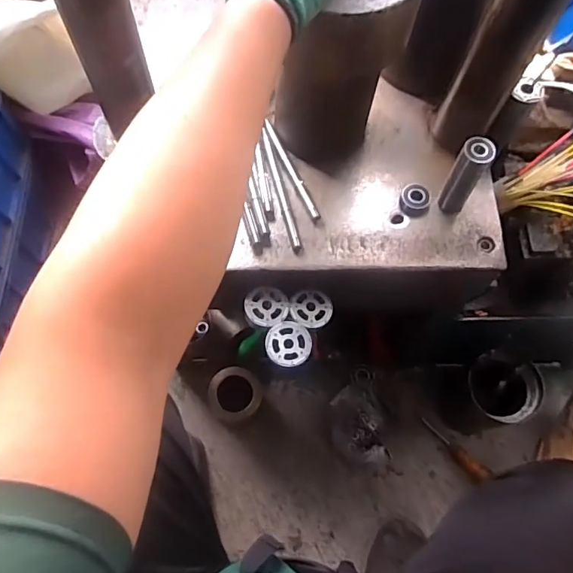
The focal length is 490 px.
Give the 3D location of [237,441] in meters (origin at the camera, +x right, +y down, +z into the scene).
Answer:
(-0.091, 0.290, 0.898)

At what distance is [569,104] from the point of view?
2.502ft

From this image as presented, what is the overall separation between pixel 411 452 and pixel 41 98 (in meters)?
0.95

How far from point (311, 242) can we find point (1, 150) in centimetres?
63.0

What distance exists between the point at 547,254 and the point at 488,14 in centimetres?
33.0

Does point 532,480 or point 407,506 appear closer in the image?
point 532,480

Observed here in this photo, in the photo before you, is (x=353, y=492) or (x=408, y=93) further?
(x=353, y=492)

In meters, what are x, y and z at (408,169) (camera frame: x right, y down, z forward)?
(0.149, -0.142, 0.617)

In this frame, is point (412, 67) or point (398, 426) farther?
point (398, 426)

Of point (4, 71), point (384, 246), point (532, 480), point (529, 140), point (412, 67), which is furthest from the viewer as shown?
point (4, 71)

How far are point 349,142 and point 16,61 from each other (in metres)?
0.62

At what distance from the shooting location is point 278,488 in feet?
2.87

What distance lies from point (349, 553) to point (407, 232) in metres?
0.58

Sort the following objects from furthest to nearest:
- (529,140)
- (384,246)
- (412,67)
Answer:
(529,140)
(412,67)
(384,246)

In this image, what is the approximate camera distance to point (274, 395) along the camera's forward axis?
0.92 meters

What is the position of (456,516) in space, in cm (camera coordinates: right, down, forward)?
(17.8, 24.2, 51.1)

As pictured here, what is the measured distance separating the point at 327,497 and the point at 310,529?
0.198ft

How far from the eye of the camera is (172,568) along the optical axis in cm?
48.0

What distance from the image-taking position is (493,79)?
53.7 centimetres

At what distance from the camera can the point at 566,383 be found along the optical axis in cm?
95.4

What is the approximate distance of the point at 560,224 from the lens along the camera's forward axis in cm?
67.9

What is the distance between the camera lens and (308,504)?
33.90 inches

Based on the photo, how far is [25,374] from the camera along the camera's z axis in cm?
22.1
